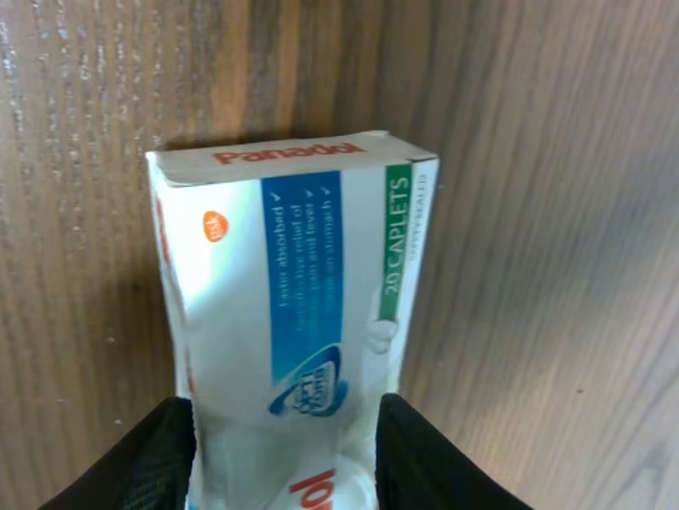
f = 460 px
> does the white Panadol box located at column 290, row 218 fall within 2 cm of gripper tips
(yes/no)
No
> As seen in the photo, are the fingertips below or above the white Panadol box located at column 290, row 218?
Below
